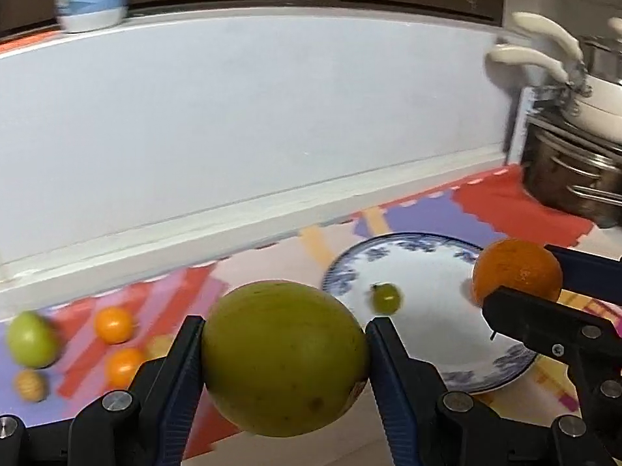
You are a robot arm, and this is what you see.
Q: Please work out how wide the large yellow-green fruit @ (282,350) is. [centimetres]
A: 4.3 cm
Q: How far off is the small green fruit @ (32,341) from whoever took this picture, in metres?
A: 0.262 m
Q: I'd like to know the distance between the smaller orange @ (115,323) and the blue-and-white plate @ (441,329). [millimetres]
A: 278 mm
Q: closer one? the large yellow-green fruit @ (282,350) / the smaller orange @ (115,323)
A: the large yellow-green fruit
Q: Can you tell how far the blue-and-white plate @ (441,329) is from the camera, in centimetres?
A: 32.5 cm
